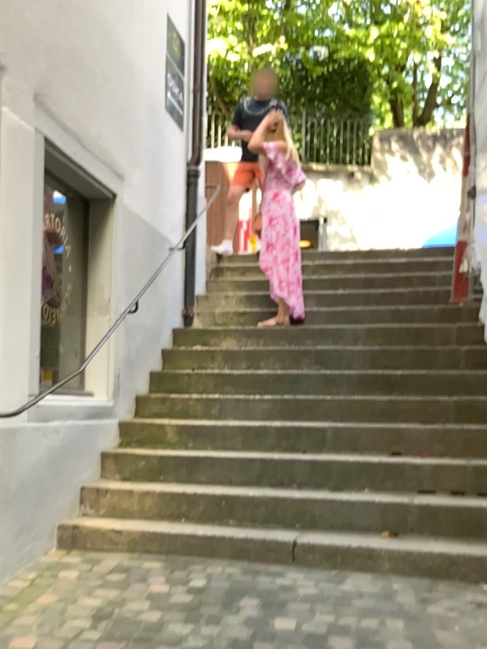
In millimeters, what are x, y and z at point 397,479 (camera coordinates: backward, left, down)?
(-4529, -826, 833)

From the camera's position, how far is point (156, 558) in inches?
158

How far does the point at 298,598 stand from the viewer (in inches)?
137

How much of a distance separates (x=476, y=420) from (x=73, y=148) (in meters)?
2.77

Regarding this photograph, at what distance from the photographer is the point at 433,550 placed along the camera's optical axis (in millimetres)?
3988

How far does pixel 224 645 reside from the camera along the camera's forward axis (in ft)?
9.91

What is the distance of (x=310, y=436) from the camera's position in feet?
16.3

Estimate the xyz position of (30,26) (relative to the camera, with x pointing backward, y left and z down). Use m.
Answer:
(-4.07, 1.00, -1.40)

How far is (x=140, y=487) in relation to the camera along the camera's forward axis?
15.5 feet

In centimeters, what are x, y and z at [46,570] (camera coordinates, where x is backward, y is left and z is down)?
(-388, 92, 115)

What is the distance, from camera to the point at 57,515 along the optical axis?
4.39 meters

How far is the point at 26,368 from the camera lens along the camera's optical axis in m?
4.08

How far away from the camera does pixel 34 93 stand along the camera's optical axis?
414 cm
